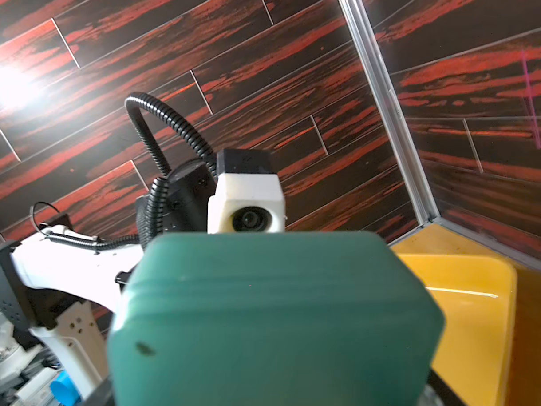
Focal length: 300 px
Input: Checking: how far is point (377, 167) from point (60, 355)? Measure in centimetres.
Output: 75.6cm
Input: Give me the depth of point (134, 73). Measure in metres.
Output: 0.663m
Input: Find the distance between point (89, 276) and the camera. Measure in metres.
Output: 0.337m
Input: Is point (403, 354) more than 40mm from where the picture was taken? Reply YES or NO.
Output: YES
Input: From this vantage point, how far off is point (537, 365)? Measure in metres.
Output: 0.429m
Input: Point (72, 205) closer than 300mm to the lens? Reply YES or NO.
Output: NO
